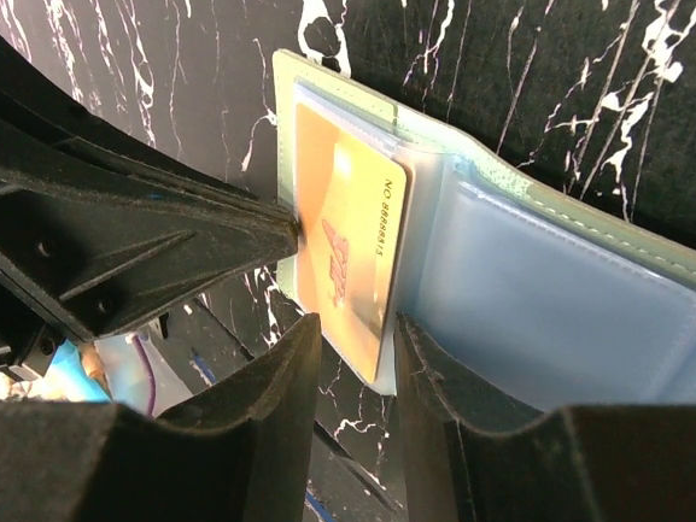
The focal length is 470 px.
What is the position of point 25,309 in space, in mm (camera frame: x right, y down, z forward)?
(-109, 16, 162)

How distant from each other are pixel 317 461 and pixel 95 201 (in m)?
0.194

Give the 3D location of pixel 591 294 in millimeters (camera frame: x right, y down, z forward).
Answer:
(51, 7, 97)

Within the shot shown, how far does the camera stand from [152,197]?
15.0 cm

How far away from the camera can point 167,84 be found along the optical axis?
24.3cm

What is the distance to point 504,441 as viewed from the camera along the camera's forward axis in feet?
0.138

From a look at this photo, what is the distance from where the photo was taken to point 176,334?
39.7 cm

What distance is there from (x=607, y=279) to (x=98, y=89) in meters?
0.348

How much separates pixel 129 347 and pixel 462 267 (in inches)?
21.55

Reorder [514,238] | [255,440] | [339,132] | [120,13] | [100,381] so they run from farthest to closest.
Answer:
[100,381], [120,13], [339,132], [514,238], [255,440]

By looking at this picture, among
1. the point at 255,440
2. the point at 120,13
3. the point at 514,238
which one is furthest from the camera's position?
the point at 120,13

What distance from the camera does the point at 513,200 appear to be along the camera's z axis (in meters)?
0.108

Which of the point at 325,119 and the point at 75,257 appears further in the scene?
the point at 75,257

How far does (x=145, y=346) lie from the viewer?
0.502m

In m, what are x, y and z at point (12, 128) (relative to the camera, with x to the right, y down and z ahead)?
(-0.094, -0.037, 0.134)

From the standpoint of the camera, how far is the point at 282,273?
0.675 feet

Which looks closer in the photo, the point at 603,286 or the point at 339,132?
the point at 603,286

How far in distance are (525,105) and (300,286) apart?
4.44 inches

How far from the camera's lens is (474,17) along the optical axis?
10.7cm

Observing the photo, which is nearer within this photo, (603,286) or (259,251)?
(603,286)

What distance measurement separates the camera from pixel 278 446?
7.7cm

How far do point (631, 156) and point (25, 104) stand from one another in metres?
0.163

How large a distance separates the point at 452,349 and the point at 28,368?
0.446 ft
